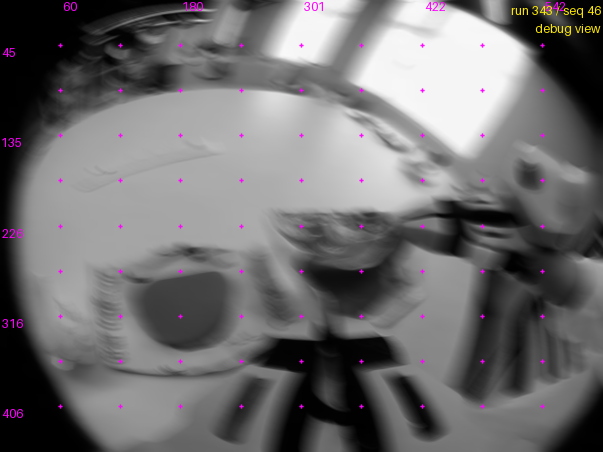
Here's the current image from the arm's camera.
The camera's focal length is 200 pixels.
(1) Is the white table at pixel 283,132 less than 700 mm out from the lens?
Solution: yes
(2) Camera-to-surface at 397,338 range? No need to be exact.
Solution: 222 mm
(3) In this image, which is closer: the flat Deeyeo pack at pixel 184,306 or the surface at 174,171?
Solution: the flat Deeyeo pack at pixel 184,306
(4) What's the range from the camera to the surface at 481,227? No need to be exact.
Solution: 125 mm
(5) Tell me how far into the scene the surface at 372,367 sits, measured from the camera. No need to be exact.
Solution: 60 mm
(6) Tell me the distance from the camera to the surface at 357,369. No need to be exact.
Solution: 60 mm
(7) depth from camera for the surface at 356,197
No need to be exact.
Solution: 401 mm
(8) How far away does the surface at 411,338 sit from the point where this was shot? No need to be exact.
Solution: 229 mm
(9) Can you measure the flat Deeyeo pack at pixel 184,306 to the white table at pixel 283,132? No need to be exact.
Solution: 477 mm
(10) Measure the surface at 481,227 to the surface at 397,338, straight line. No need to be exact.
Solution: 176 mm
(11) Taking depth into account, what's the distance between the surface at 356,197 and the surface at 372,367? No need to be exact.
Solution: 366 mm
